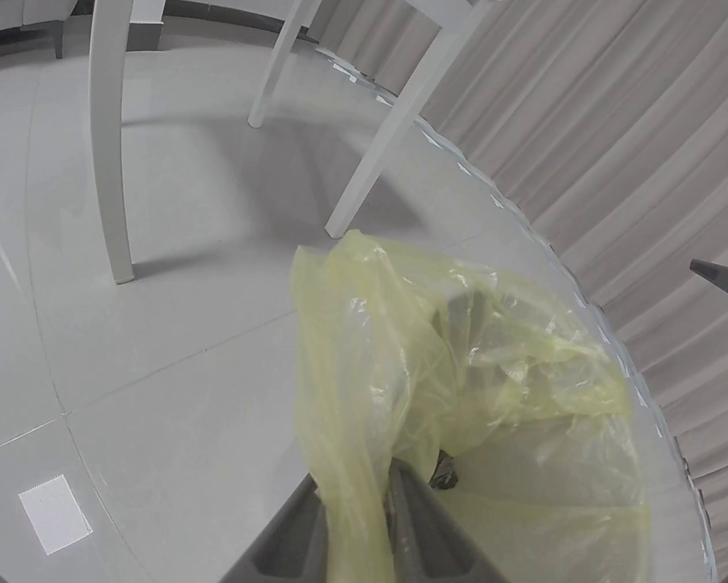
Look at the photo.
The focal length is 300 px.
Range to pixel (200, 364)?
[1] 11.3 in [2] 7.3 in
[1]
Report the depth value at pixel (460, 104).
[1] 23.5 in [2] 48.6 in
[2]
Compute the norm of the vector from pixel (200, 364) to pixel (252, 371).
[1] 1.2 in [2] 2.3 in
[2]
